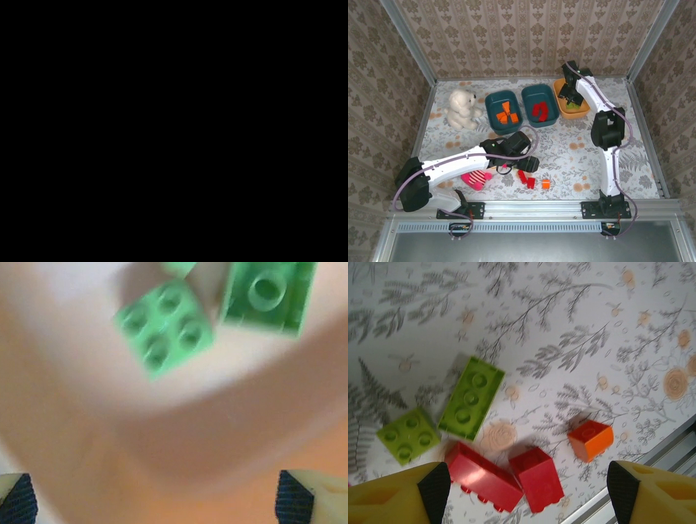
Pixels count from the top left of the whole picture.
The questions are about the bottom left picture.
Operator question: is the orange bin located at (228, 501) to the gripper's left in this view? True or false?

False

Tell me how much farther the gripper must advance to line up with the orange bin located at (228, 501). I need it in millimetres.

57

